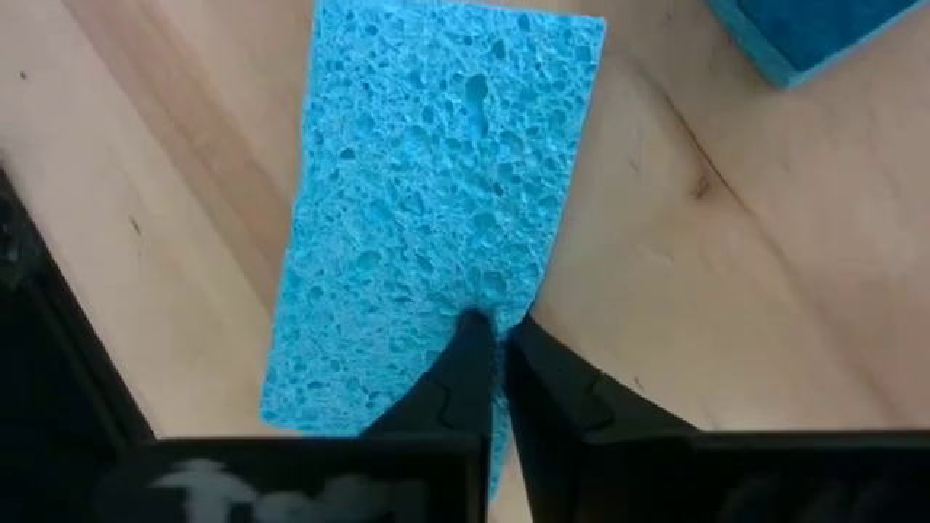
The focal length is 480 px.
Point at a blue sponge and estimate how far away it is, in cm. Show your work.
Pixel: (422, 189)
Edges: (295, 204), (555, 239)
Span in pixels = √((555 − 295)² + (239 − 204)²) = 262 px
Actual span ≈ 5.9 cm
Distance = focal length × actual span / span in pixels = 480 × 5.9 / 262 = 10.8 cm
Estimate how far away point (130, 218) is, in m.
0.155
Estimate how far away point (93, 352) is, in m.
0.167
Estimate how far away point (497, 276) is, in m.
0.103
